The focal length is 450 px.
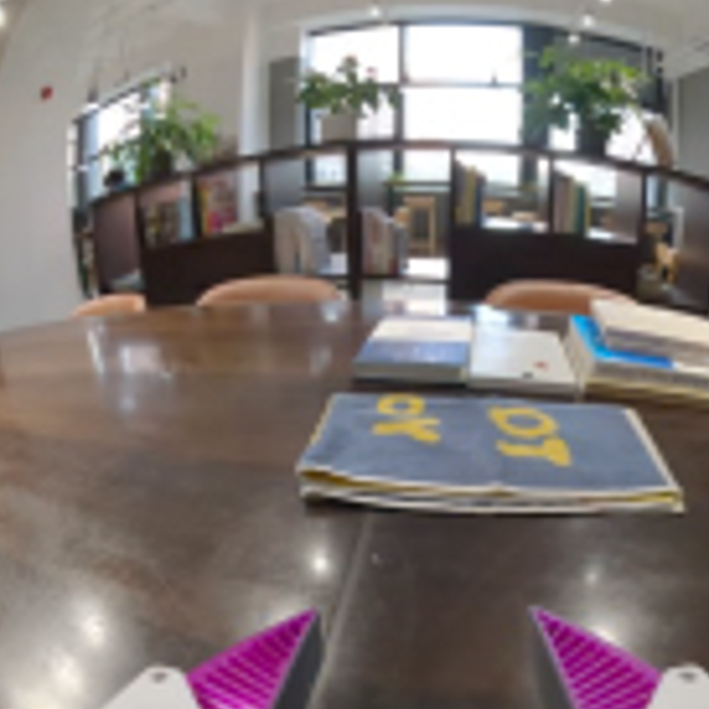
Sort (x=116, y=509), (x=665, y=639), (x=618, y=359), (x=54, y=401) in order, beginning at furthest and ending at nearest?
(x=54, y=401) > (x=618, y=359) > (x=116, y=509) > (x=665, y=639)

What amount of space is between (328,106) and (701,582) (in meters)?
1.726

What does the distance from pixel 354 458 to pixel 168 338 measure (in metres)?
0.512

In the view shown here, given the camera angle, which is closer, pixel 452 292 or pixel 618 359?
pixel 618 359

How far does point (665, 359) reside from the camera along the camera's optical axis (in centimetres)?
44.6

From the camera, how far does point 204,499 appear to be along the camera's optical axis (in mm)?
333

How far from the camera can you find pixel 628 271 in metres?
1.237

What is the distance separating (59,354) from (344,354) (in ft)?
1.959

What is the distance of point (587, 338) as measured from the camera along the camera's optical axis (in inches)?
19.90

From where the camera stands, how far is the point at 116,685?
17.5 centimetres

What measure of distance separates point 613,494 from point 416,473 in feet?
0.503

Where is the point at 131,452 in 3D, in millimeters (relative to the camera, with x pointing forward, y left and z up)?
(406, 225, -86)

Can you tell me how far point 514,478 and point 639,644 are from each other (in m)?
0.158

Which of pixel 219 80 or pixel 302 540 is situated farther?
pixel 219 80

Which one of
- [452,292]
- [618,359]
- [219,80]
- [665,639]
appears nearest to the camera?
[665,639]

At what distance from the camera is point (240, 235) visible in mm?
1548

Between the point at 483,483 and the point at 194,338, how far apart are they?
551mm

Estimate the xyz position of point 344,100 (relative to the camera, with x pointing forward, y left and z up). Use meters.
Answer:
(1.488, 0.072, 0.950)

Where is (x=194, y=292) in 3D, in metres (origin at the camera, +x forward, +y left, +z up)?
(1.670, 0.621, 0.257)

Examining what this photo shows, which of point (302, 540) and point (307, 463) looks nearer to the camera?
point (302, 540)

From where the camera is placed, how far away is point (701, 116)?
11.488 feet

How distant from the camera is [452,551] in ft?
0.870

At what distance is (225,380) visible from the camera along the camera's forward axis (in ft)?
1.793
